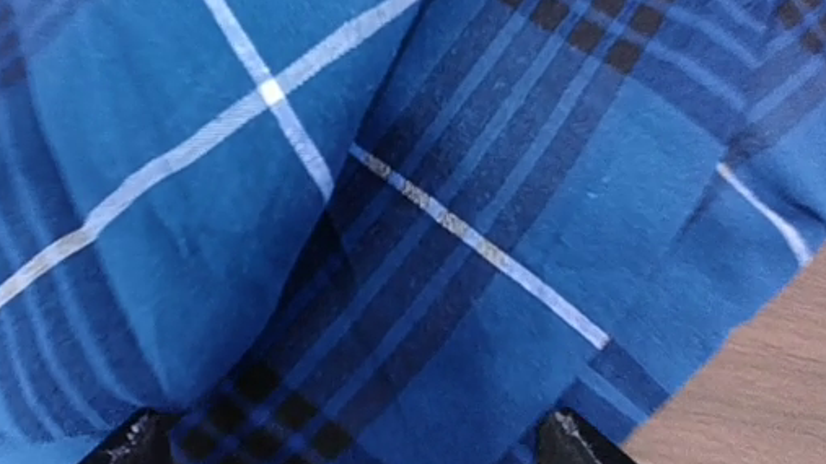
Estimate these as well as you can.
1. To aim straight at the blue cloth at pixel (277, 192), how far up or down in the gripper's own frame should the gripper travel? Answer in cm. Just the number. Positive means down.
-3.9
2. Suppose you drive the end effector forward by 7 cm. Would you still come up short of the blue cloth at pixel (277, 192)? Return a boolean.
false
3. The blue cloth at pixel (277, 192), left of the hand or right of it?
left
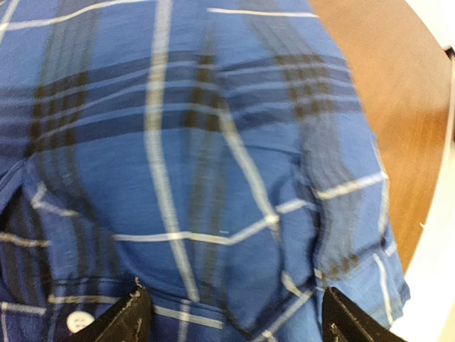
4. To aim straight at the cloth at pixel (188, 151), how far up or down in the gripper's own frame should the gripper travel? Answer in cm. Just the number. Use signs: + is down.
-5.6
5. Suppose you drive the end effector forward by 5 cm. Would you still come up short of the cloth at pixel (188, 151)? Return a boolean.
false
6. The cloth at pixel (188, 151), left of the hand or right of it?
left
